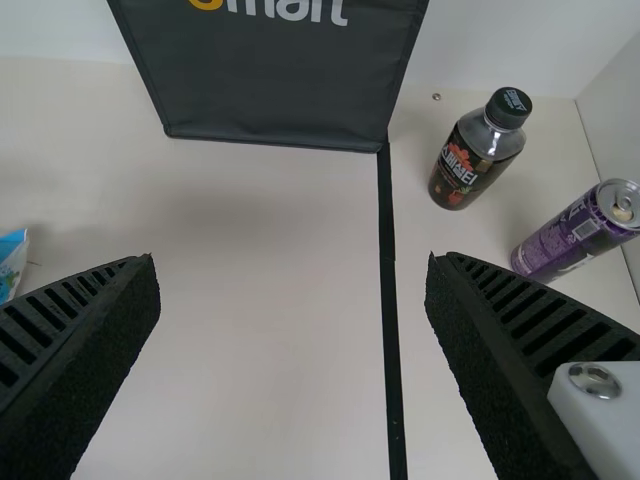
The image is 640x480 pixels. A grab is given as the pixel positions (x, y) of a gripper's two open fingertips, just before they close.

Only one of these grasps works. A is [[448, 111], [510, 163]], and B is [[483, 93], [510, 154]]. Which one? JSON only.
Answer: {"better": "B", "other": "slips"}

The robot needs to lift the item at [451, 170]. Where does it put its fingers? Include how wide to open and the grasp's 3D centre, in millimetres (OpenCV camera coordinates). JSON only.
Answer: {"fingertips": [[462, 102], [524, 151]], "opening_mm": 81, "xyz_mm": [177, -116, 401]}

